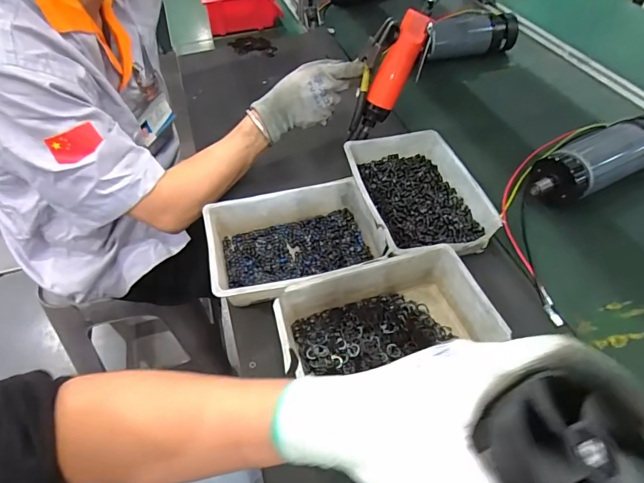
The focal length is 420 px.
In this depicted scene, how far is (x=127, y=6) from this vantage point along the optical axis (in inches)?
26.84

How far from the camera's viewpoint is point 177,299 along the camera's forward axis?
81.1cm

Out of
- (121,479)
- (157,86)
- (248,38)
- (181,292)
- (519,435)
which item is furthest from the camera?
(248,38)

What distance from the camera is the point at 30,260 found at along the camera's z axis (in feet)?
2.353

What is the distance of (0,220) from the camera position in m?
0.674

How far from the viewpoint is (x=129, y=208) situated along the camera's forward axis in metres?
0.541

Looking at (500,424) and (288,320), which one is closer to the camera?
(500,424)

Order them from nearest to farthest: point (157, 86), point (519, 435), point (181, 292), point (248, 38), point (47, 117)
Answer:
point (519, 435) → point (47, 117) → point (157, 86) → point (181, 292) → point (248, 38)

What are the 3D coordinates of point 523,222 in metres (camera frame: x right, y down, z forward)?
(0.283, -0.026, 0.621)

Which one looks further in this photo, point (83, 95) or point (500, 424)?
point (83, 95)

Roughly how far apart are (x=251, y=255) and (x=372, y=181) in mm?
208

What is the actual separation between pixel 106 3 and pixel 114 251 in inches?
14.90

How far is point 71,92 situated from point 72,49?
6.5 cm

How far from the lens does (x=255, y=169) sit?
0.668 metres

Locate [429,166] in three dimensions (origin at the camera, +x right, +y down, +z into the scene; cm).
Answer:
(15.5, -11.0, 63.3)

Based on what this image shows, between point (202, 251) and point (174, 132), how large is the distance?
0.877ft

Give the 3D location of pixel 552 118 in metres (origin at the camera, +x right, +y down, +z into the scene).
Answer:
(0.436, -0.234, 0.839)

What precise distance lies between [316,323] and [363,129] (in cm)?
31.6

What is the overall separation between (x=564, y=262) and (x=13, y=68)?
71.9 cm

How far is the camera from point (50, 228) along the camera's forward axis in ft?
2.156

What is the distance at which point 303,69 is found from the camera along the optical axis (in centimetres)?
57.9

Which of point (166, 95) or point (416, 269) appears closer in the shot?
point (416, 269)

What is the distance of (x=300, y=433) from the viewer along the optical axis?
23.8cm
